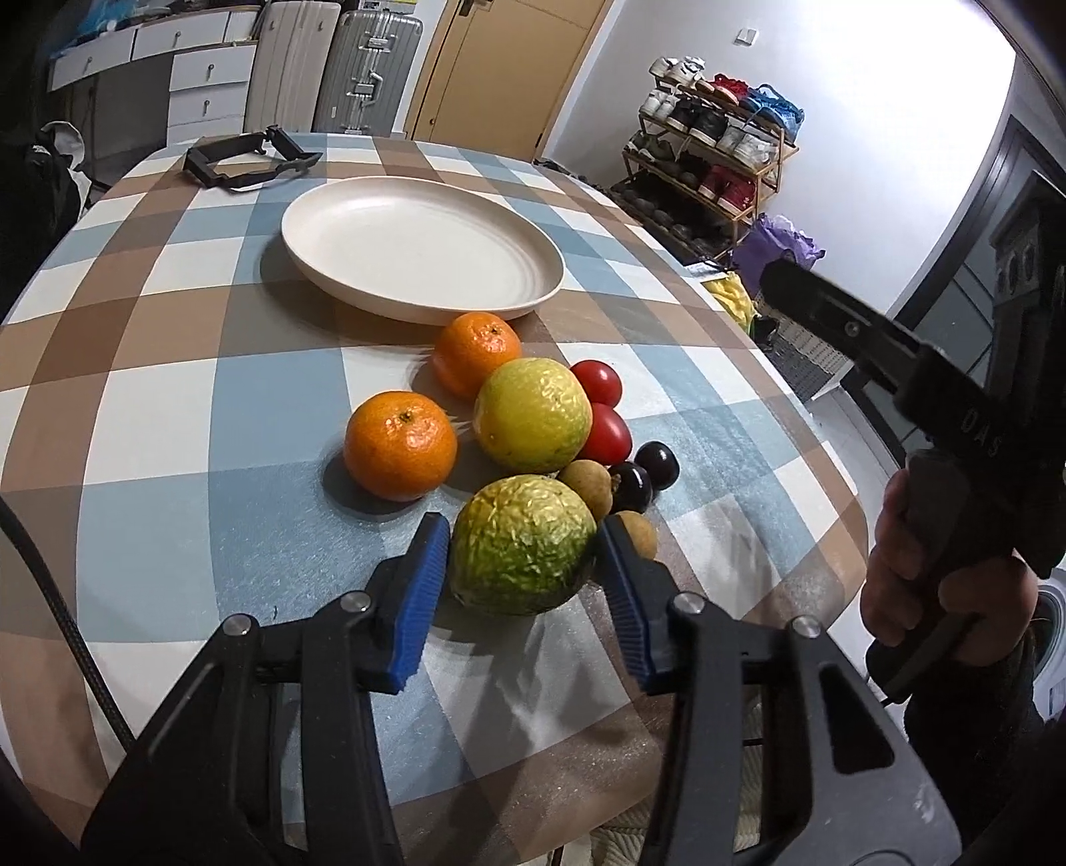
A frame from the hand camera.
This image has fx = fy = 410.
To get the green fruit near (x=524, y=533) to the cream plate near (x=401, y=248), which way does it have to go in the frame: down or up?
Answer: up
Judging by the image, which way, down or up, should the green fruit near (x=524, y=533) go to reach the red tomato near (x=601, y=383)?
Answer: up
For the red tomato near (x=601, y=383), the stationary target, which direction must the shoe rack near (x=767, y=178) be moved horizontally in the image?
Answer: left
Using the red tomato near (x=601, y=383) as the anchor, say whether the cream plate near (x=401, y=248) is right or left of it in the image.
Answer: left
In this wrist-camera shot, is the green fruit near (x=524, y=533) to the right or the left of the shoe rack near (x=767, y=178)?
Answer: left
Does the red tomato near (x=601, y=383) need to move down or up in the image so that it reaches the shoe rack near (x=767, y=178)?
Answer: up
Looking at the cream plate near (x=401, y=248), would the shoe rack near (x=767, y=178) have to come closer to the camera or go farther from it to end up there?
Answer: closer
